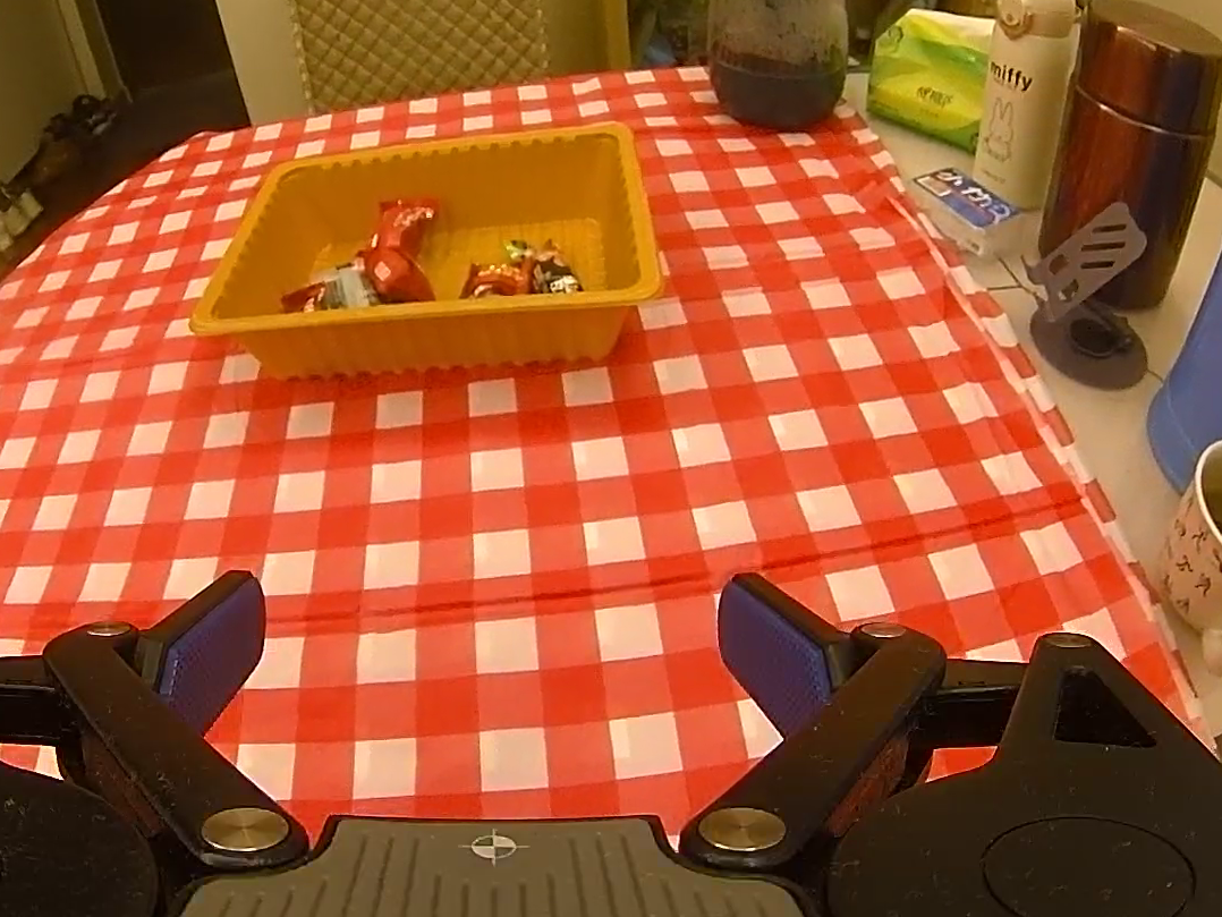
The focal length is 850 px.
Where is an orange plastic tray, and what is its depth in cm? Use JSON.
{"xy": [566, 188], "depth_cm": 60.8}
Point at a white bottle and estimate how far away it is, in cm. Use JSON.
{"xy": [1033, 40], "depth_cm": 48.3}
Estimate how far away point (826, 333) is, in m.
0.492
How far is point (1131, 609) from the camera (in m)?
0.311
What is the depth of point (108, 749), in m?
0.067
